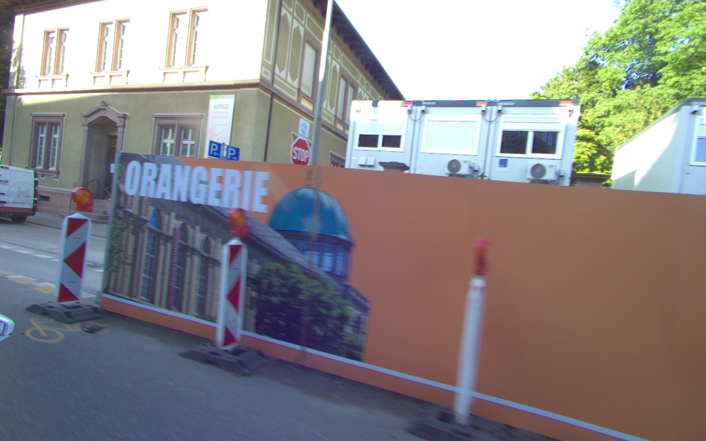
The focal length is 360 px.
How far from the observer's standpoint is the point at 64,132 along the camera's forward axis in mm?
17382

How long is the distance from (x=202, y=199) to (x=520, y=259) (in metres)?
3.36

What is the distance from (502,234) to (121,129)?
57.5 ft

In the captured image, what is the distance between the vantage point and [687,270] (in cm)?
264

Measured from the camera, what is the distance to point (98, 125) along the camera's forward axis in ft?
55.7

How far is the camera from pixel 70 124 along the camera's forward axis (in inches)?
678

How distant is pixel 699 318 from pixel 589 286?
691 mm

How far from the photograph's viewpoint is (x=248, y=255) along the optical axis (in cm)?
385

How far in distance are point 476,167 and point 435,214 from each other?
30.4ft

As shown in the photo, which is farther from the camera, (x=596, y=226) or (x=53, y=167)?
(x=53, y=167)

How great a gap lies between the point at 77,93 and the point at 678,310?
72.4ft

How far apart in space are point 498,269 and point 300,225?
188cm

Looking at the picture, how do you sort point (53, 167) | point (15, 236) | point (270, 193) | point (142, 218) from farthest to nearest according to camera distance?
1. point (53, 167)
2. point (15, 236)
3. point (142, 218)
4. point (270, 193)

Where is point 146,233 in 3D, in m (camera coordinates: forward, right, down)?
(4.43, -2.54, 0.04)

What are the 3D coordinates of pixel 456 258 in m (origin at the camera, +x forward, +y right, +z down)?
(3.21, 0.90, 0.24)

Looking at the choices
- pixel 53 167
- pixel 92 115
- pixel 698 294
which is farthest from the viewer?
pixel 53 167

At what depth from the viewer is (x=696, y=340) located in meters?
2.58

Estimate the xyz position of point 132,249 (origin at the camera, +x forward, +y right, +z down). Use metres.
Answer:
(4.53, -2.77, 0.23)

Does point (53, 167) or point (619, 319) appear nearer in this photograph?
point (619, 319)

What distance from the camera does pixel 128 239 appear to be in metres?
4.54

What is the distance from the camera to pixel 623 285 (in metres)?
2.79

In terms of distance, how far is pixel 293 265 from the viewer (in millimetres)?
3690
